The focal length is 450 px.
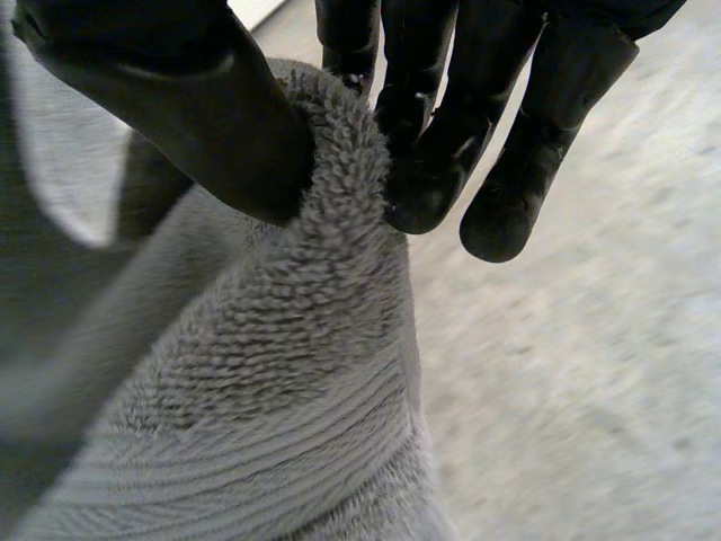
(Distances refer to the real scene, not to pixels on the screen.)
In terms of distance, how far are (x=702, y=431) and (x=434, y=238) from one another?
37.7 cm

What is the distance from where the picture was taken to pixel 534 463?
0.494 metres

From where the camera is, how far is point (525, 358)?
54.1cm

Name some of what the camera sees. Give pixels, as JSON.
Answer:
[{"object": "towel", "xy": [272, 373]}]

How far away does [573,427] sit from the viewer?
1.642ft

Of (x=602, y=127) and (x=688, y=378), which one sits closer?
(x=688, y=378)

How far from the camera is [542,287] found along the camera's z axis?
0.575m

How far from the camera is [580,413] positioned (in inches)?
19.88

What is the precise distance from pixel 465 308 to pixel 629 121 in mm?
378

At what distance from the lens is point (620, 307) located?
54.4 centimetres

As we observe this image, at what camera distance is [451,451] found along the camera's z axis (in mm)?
516

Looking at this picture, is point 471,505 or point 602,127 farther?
point 602,127

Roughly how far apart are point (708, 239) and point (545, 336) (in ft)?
0.789

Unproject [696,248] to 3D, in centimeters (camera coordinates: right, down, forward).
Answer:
(42.7, -2.3, 55.1)

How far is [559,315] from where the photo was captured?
556 millimetres

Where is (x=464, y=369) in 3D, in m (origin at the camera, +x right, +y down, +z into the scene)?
(0.134, 0.127, 0.550)

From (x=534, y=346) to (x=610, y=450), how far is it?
13.5 cm
